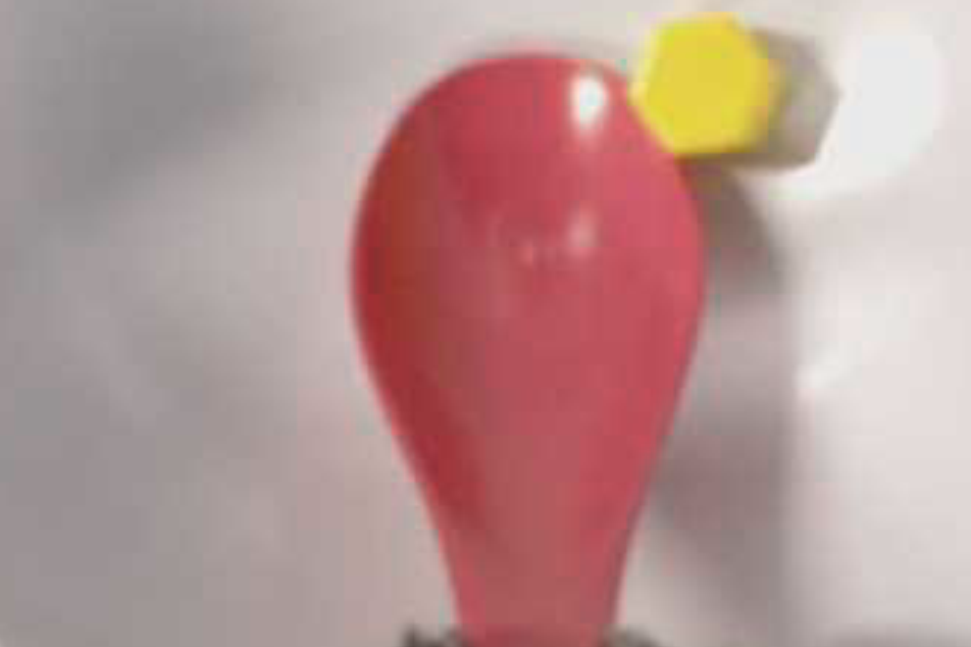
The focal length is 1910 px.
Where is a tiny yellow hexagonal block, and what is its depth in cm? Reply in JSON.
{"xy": [707, 83], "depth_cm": 21.3}
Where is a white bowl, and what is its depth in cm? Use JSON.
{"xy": [39, 133], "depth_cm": 22.1}
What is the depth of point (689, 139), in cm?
21.4
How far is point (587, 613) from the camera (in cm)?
16.6
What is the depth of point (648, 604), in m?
0.217
